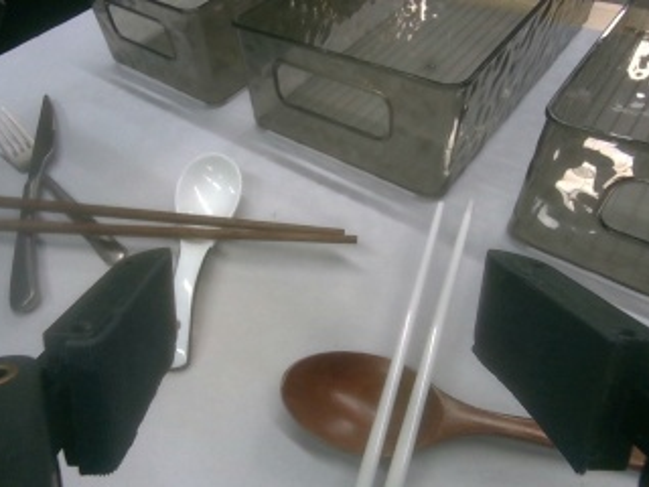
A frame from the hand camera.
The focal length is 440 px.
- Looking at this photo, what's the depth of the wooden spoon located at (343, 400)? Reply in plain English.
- The range from the camera to the wooden spoon located at (343, 400) is 0.181 meters.
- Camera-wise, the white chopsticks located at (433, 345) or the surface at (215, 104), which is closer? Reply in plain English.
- Of the surface at (215, 104) and the white chopsticks located at (433, 345), the one nearer the lens is the white chopsticks located at (433, 345).
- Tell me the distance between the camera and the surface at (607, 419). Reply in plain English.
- From the viewpoint of this photo, the surface at (607, 419) is 0.072 meters away.
